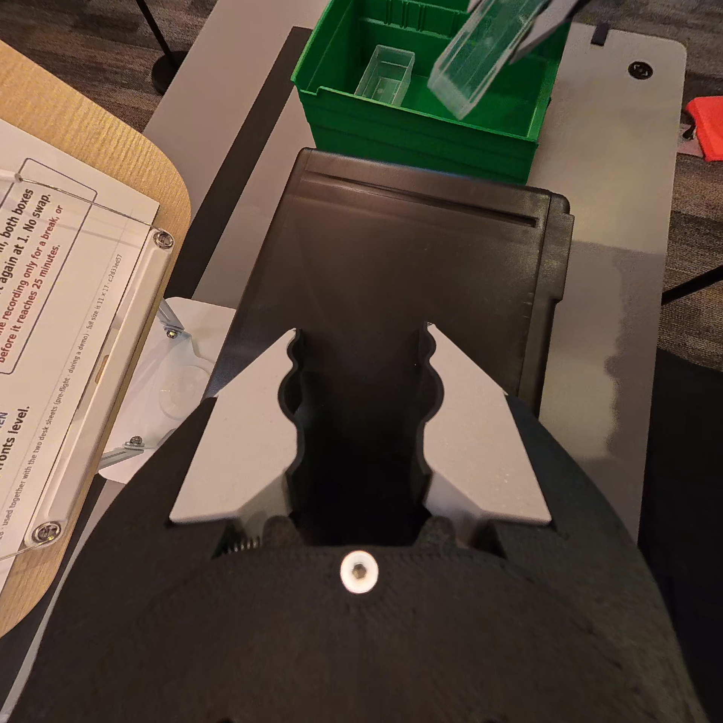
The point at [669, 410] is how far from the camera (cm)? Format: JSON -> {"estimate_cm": 35.4}
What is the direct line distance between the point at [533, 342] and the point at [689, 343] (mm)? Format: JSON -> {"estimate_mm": 1398}
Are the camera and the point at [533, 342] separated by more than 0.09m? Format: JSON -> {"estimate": true}
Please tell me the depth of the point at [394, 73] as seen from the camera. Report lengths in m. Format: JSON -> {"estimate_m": 0.452}
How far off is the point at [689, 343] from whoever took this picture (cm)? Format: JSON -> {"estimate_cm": 105.9}
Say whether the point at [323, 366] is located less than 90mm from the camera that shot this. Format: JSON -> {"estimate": false}
